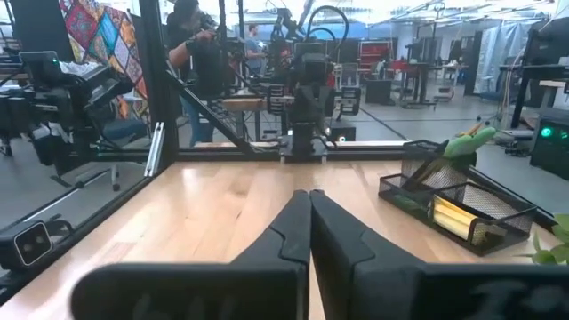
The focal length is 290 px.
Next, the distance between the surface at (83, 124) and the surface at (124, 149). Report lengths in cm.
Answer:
12.0 centimetres.
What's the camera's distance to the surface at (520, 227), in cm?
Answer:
40.7 centimetres.
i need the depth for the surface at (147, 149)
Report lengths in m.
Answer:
0.815 metres.
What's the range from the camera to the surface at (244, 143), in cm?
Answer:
77.8 centimetres.
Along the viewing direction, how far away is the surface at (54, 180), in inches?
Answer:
110.5 inches.
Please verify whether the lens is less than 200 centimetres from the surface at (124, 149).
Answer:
Yes.
